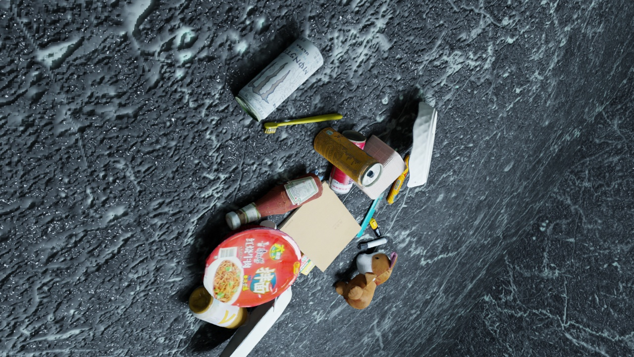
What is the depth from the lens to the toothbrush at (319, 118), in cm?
85.7
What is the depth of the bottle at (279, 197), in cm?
89.7
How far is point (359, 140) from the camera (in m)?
0.960
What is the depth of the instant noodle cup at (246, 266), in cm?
90.3
